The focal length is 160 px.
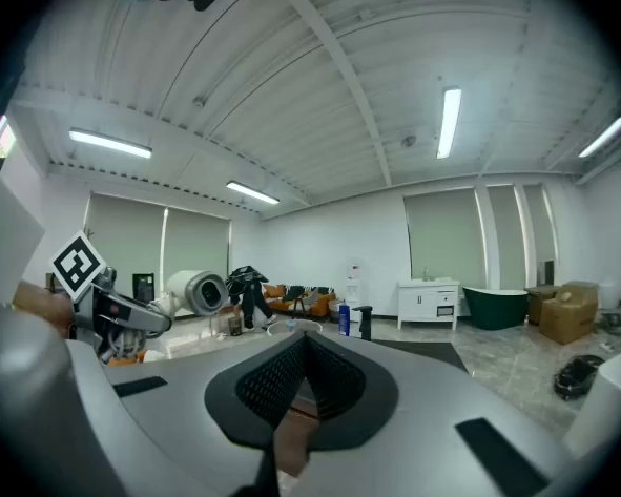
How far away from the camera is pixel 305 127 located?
1694 millimetres

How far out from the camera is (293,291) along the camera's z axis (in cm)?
369.5

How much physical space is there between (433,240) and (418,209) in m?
0.662

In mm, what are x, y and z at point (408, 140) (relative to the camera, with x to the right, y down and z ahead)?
(1111, -1241, 1450)

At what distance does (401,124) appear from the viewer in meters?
1.541

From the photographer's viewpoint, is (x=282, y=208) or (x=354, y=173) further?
(x=282, y=208)

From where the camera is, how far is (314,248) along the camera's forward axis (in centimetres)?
374.1

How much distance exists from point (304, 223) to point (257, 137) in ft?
7.878

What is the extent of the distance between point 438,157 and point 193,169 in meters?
3.756

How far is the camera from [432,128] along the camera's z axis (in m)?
1.496

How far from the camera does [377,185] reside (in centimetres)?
296.6

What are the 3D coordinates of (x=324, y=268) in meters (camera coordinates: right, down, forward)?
(0.309, 0.453, 3.562)

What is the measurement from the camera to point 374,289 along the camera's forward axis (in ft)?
9.719

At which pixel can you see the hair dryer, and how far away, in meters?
(200, 292), 0.198 meters

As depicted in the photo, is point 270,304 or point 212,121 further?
point 270,304

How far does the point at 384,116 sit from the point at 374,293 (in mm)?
2897

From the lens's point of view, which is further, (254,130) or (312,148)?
(312,148)

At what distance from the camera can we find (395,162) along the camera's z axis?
234.9cm
